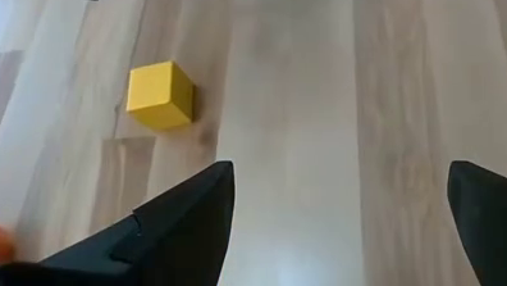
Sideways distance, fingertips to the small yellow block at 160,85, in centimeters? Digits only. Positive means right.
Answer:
-9.6
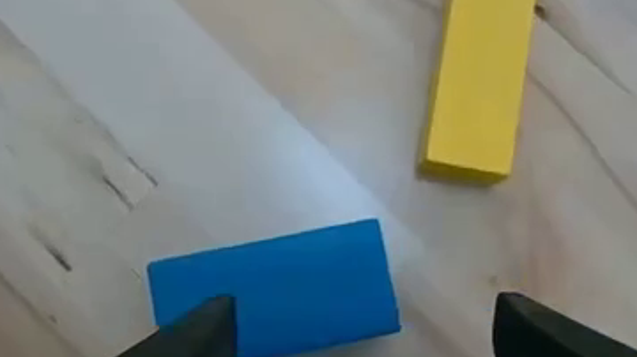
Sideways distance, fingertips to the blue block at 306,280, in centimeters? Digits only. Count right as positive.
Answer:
-1.1
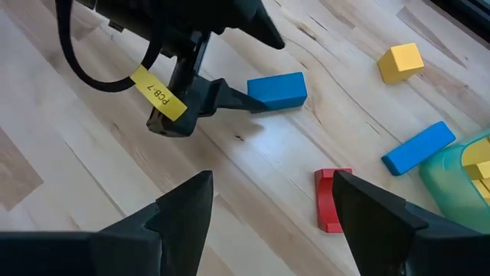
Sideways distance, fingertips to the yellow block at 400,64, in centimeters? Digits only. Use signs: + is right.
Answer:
+15.3
